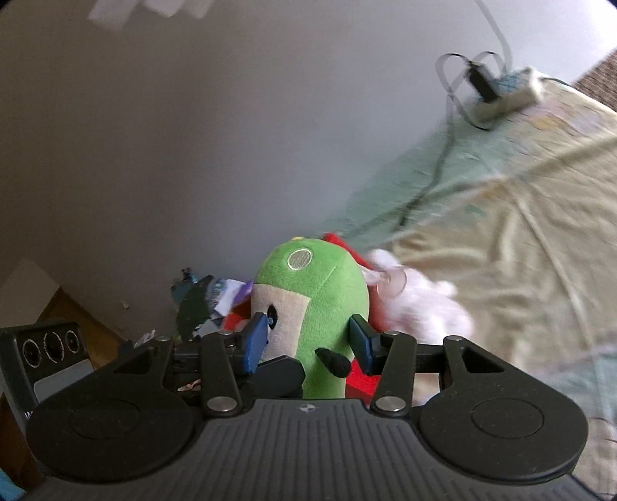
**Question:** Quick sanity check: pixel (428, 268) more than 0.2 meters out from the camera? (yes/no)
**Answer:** Yes.

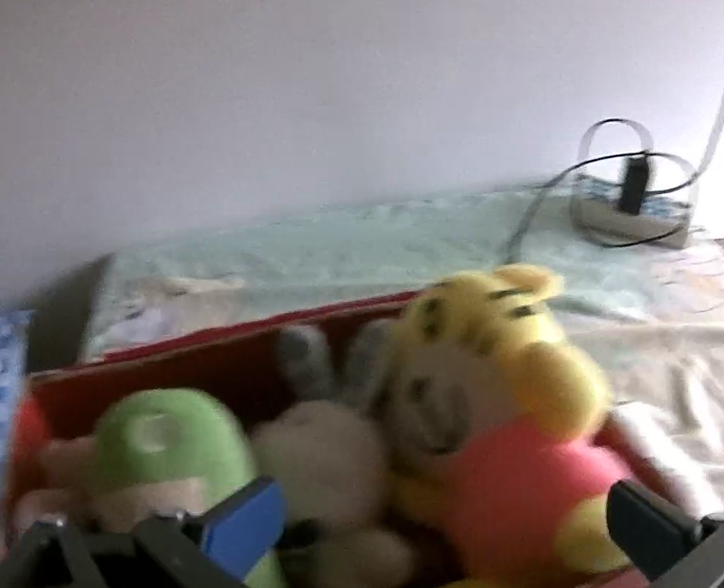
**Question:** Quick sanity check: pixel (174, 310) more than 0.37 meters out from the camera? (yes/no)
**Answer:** Yes.

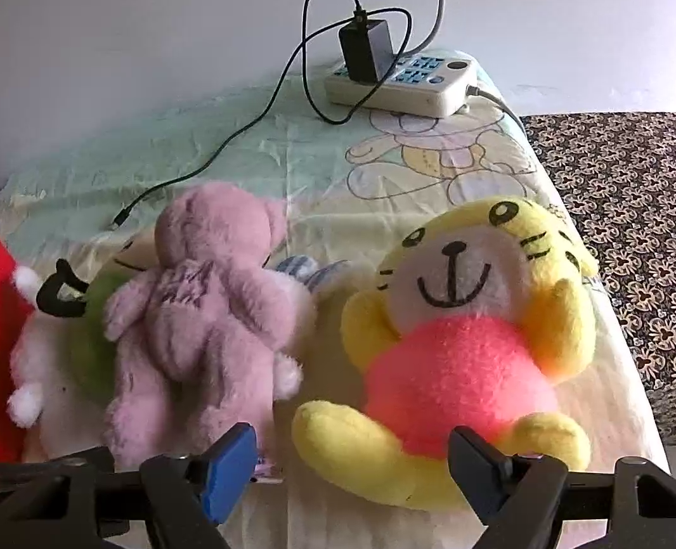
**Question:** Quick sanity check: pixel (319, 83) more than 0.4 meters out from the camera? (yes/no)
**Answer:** Yes.

